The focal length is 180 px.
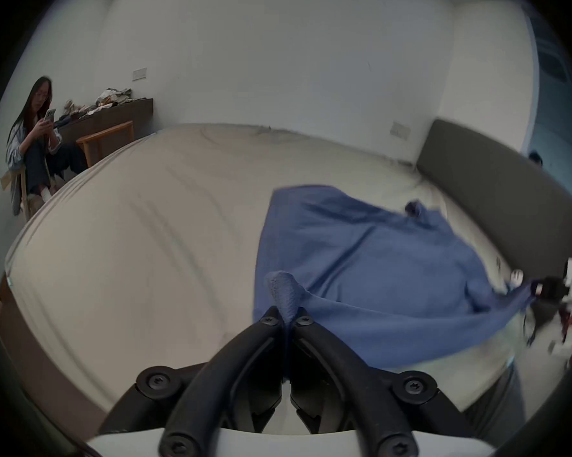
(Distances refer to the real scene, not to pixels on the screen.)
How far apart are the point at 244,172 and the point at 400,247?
0.48 m

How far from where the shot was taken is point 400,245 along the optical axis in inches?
14.30

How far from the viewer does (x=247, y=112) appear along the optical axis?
3.683ft

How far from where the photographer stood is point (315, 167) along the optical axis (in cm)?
69.5

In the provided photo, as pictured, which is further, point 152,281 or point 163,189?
point 163,189

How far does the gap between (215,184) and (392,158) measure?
140.1 cm

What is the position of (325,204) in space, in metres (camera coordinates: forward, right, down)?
(0.425, 0.093, -0.058)

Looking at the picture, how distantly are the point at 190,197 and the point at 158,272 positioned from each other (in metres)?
0.22

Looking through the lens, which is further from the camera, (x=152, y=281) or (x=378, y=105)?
(x=378, y=105)

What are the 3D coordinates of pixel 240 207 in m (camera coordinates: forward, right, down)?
(0.404, -0.102, -0.048)

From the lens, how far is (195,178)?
0.48 meters

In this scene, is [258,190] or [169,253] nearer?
[169,253]

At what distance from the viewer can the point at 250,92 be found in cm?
103.0

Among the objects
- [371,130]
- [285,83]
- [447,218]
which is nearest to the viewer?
[447,218]

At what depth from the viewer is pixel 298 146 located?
2.977 ft

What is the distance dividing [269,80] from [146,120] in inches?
41.90

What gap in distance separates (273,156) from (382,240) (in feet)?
1.78

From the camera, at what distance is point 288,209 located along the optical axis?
41.0 cm

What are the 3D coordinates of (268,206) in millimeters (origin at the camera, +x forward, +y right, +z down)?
(425, -41, -52)

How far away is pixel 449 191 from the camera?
0.86 metres

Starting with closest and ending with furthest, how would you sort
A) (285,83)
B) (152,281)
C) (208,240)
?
(152,281) < (208,240) < (285,83)

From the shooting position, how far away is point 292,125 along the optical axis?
1.18 m

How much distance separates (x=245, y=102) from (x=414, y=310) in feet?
4.66
